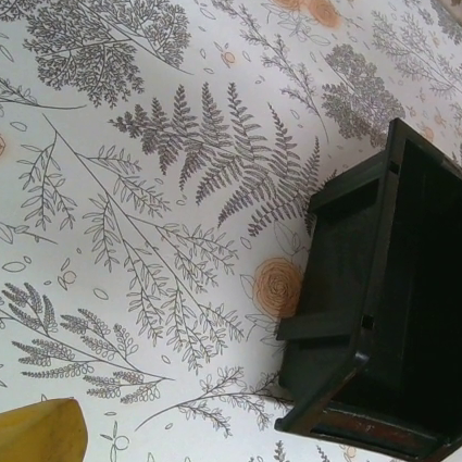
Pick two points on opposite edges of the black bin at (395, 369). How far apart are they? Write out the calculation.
Actual size ~ 18.0 cm
Edge pixels: (372, 449), (442, 155)
Size in pixels = sqrt((442 - 372)**2 + (449 - 155)**2) = 302 px
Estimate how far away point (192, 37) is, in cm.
27.3
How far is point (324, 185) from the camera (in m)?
0.288
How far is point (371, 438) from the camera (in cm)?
24.2
